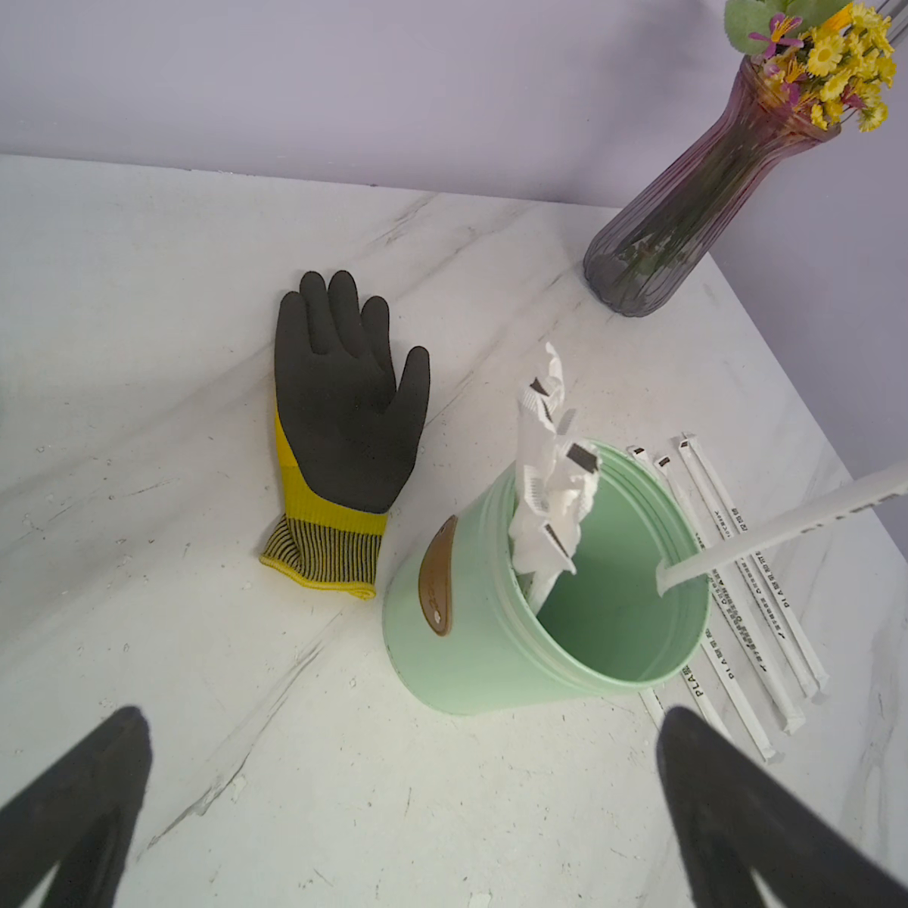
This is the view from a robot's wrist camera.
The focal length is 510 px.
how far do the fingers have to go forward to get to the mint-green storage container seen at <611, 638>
12cm ahead.
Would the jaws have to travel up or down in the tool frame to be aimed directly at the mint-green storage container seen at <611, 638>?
In the gripper's own frame, the vertical direction toward the mint-green storage container seen at <611, 638> is down.
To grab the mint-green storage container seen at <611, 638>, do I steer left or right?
It's right for the mint-green storage container seen at <611, 638>.
